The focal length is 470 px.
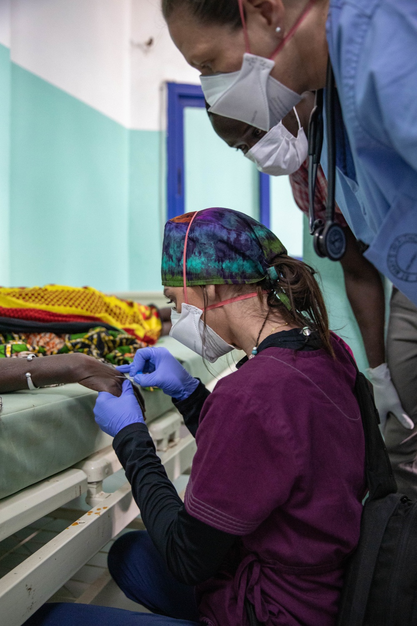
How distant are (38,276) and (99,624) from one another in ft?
7.46

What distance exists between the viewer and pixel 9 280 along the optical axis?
2678 millimetres

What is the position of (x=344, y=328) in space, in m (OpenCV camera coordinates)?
(0.50, 0.06, 1.72)

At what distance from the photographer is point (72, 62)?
3.11 m

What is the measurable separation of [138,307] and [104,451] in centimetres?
116

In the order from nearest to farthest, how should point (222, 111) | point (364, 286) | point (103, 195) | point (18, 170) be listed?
point (222, 111), point (364, 286), point (18, 170), point (103, 195)

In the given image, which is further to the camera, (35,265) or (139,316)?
(35,265)

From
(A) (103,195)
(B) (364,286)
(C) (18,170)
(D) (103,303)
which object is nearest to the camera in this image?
(B) (364,286)

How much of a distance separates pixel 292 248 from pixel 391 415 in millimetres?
2496

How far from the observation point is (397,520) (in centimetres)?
76

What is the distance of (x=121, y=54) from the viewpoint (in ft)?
12.4

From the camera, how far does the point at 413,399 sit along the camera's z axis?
1.47 m

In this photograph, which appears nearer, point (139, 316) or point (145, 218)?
point (139, 316)

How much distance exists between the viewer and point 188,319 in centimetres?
101

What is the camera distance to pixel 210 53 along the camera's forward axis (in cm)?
74

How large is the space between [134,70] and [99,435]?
11.6ft

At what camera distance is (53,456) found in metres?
1.05

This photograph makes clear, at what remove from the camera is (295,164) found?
120 cm

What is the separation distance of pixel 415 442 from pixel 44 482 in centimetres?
107

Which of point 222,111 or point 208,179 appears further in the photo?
point 208,179

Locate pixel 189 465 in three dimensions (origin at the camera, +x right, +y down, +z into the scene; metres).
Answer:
(-0.07, 0.57, 1.78)

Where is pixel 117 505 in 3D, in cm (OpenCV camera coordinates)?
(-22, 47, 115)

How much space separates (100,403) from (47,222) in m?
2.10
